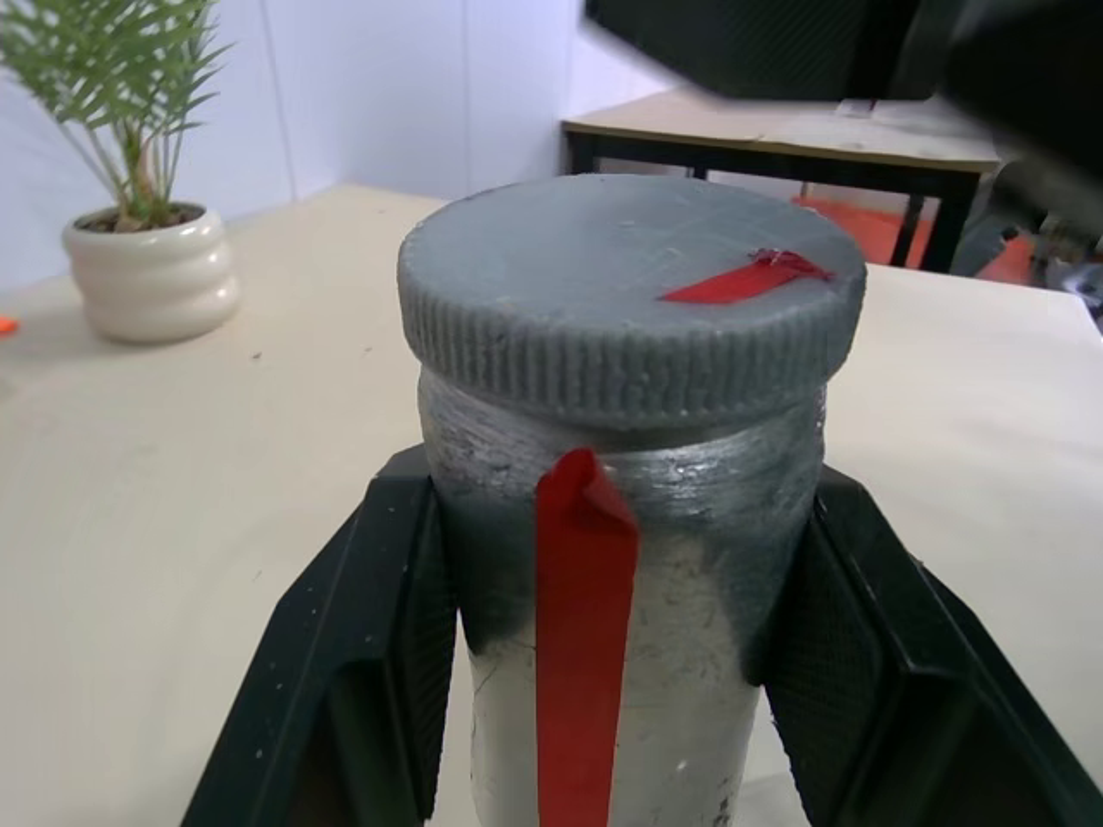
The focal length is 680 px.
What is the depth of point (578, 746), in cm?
7.6
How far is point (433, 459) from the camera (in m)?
0.074
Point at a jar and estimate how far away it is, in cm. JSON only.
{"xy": [548, 343], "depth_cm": 5.7}
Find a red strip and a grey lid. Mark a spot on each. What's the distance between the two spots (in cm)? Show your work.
Red strip: pixel (573, 736), depth ≈ 7.5 cm
Grey lid: pixel (535, 283), depth ≈ 6.3 cm
Offset across the image ≈ 4.8 cm
Depth offset = 7.5 − 6.3 = 1.2 cm
Straight-line distance = √(offset across the image² + depth offset²) = √(4.8² + 1.2²) = 4.9 cm
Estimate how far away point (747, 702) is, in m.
0.082
